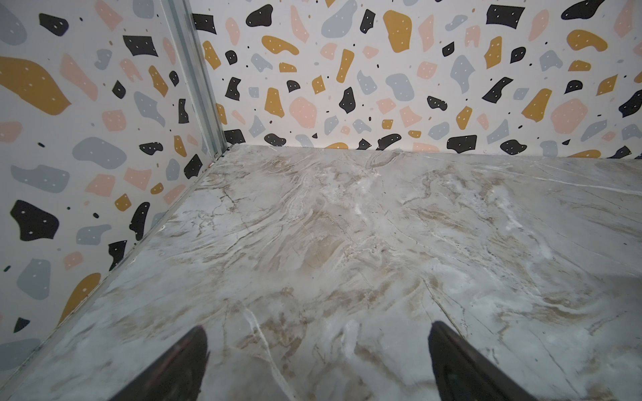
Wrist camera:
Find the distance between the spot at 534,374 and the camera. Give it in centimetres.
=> 16.9
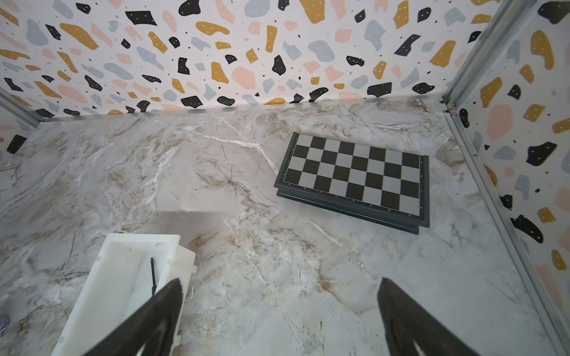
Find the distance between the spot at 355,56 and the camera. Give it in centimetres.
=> 43.1
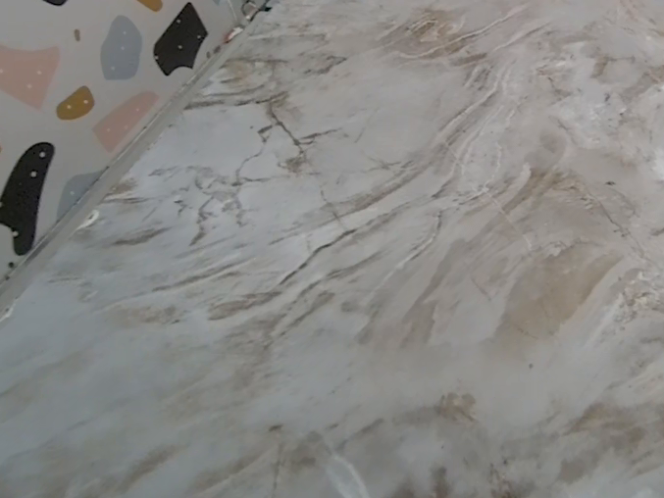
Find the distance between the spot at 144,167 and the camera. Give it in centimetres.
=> 36.3
